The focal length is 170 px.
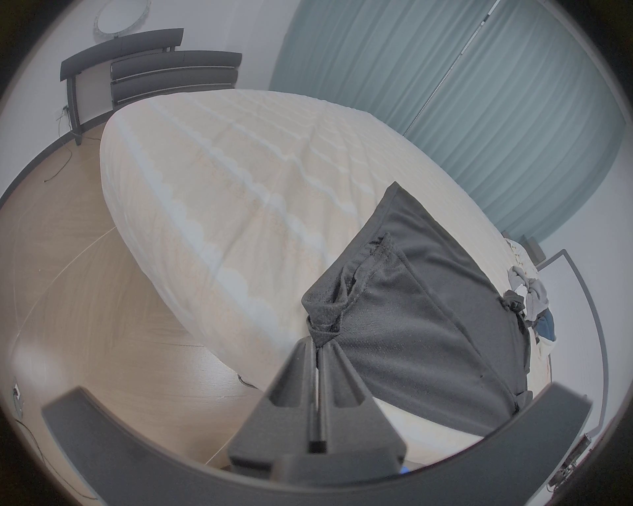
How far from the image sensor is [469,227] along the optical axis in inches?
16.85

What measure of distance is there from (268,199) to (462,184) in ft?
5.648

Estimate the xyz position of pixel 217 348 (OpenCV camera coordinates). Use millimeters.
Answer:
(-80, 77, 117)

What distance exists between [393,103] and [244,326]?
1.779 metres

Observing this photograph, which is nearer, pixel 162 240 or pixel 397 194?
pixel 162 240

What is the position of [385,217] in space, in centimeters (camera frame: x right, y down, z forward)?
(9.3, -4.8, 21.8)

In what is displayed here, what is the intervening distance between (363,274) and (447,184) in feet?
2.777

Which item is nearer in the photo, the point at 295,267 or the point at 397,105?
the point at 295,267

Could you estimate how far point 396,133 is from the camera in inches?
35.62

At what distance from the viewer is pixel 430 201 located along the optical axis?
361 millimetres

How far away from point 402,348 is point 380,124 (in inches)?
48.03

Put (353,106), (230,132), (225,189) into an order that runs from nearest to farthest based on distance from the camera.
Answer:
(225,189) < (230,132) < (353,106)

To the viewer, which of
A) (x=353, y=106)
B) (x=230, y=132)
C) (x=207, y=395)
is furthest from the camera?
(x=353, y=106)

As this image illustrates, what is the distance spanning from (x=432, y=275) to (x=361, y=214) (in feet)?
0.420

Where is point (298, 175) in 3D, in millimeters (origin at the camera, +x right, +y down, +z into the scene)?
(-22, -95, 199)

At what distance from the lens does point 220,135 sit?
0.192 m

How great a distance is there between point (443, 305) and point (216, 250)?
249 millimetres

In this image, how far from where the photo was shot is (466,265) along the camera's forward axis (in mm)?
248

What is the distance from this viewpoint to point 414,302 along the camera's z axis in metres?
0.164

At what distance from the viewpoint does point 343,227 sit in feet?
0.590

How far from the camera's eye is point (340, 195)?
211 mm

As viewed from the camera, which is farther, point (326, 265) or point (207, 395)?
point (207, 395)

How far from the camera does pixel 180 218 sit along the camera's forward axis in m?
0.118
